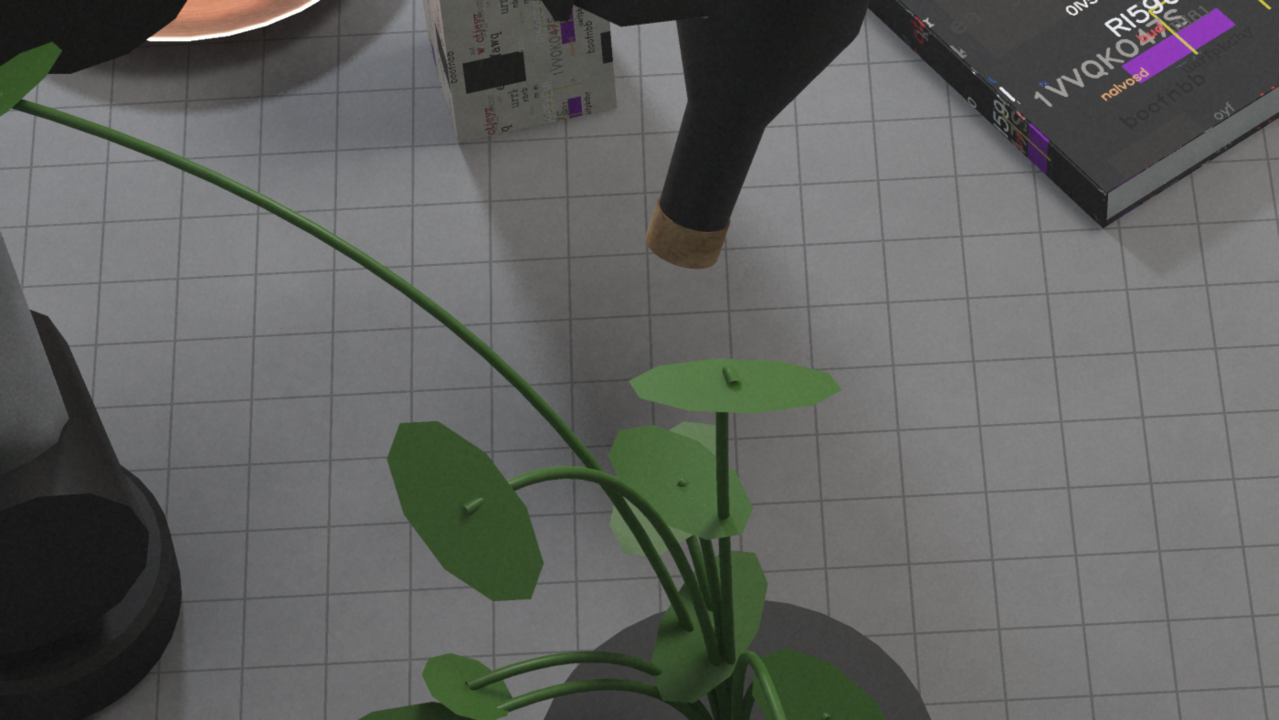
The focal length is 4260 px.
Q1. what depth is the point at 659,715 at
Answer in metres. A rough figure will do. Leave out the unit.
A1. 1.5

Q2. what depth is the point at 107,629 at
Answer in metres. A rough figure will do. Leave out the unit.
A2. 1.7

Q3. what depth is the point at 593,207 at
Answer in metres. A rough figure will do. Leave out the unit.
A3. 1.8

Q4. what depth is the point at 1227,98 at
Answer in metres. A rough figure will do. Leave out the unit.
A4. 1.8

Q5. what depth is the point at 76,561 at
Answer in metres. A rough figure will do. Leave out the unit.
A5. 1.6

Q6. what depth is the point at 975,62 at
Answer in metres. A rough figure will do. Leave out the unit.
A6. 1.9

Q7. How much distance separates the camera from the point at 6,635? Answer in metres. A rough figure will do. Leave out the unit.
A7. 1.7

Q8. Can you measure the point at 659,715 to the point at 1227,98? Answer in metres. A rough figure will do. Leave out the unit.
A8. 0.5

